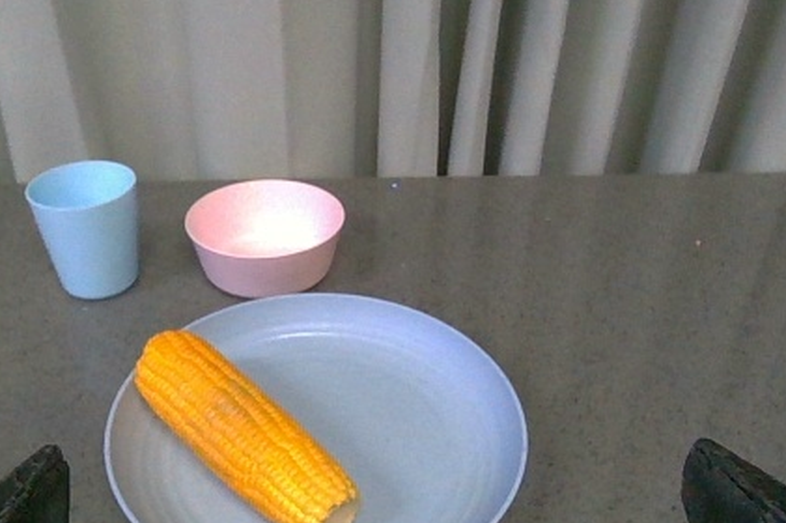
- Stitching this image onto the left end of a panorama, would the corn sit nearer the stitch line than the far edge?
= no
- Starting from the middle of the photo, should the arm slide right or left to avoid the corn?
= right
